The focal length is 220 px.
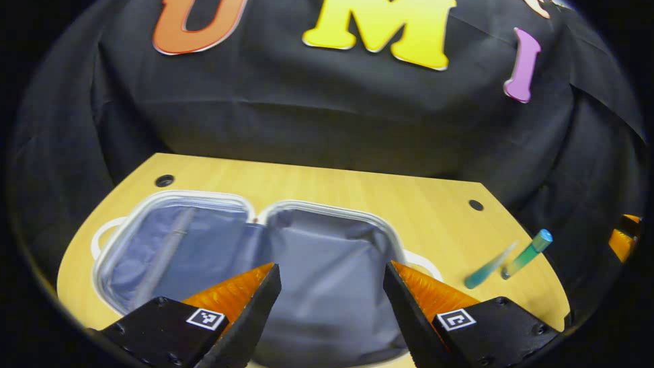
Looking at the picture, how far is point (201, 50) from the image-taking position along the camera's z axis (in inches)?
13.82

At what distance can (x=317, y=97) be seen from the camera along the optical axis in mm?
447

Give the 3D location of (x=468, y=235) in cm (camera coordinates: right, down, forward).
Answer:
(31.9, 13.7, 39.4)

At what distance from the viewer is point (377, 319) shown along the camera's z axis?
0.22 metres

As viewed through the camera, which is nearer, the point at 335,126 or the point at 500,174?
the point at 335,126

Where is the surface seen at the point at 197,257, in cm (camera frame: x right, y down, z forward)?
(-17.1, 11.0, 22.7)

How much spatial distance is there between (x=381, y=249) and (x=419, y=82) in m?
0.42

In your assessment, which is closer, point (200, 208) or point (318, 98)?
point (200, 208)

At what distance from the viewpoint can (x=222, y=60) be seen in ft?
1.23

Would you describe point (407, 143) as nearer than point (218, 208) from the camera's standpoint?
No

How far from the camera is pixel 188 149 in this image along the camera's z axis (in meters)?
0.51

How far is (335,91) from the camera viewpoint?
438 millimetres

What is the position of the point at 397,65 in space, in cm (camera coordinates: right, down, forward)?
(15.8, -30.5, 39.6)

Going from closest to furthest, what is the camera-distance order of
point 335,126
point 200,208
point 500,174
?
1. point 200,208
2. point 335,126
3. point 500,174

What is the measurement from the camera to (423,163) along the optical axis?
560 mm

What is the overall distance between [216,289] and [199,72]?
534 mm

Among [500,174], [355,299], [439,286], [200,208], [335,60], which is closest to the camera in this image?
[439,286]

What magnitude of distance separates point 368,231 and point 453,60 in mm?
497

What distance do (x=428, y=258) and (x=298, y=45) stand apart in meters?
0.56

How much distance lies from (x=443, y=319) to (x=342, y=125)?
0.48 m

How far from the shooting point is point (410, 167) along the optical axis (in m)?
0.57

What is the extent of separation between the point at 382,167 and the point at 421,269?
34.9 centimetres

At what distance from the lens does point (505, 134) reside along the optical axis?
0.48 meters
